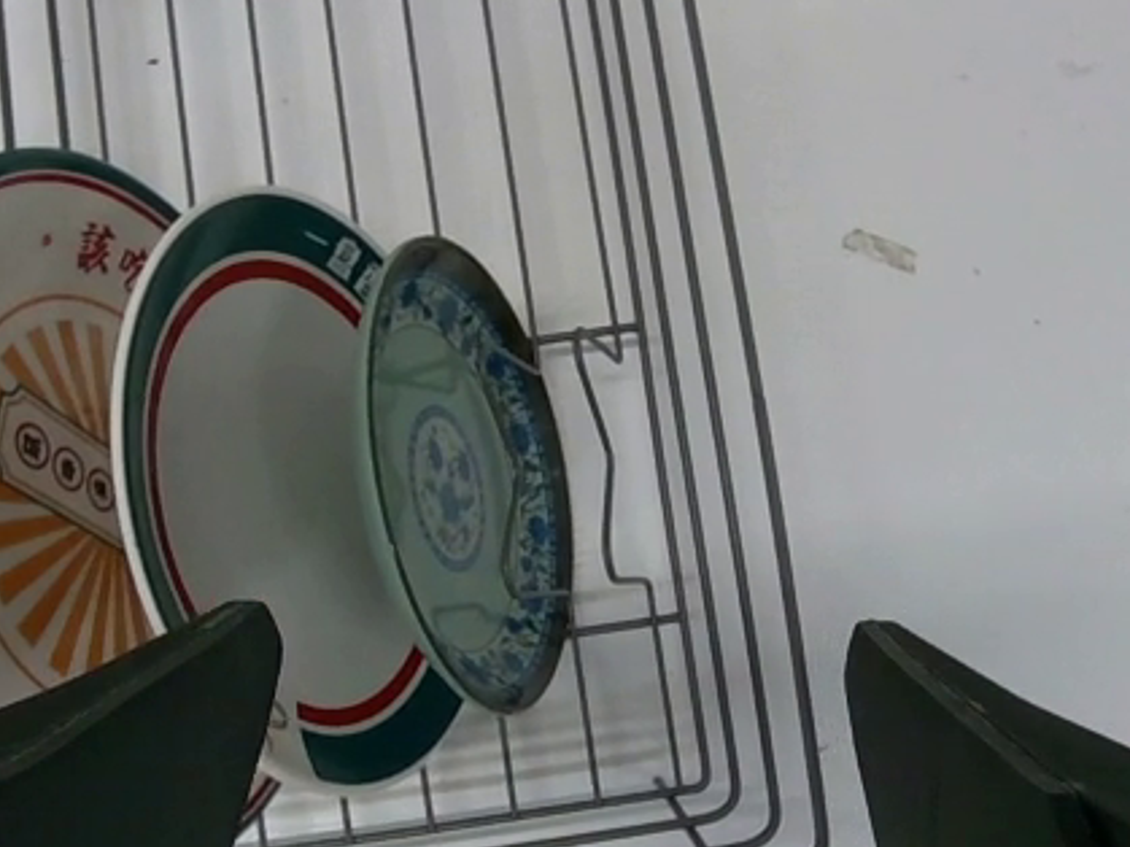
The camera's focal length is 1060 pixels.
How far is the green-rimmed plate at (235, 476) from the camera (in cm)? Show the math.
Actual size ≈ 15.9 cm
Edge pixels: (217, 202), (319, 784)
Apparent size = √((319 − 217)² + (784 − 202)²) = 591 px
Distance from the camera = focal length × actual size ÷ apparent size = 1060 × 15.9 ÷ 591 = 28.5 cm
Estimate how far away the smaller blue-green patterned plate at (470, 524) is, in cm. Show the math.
Actual size ≈ 14.7 cm
Edge pixels: (439, 239), (489, 709)
Apparent size = √((489 − 439)² + (709 − 239)²) = 473 px
Distance from the camera = focal length × actual size ÷ apparent size = 1060 × 14.7 ÷ 473 = 32.9 cm
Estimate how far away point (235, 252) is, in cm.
29.6
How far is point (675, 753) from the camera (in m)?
0.406
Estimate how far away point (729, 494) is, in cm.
41.7
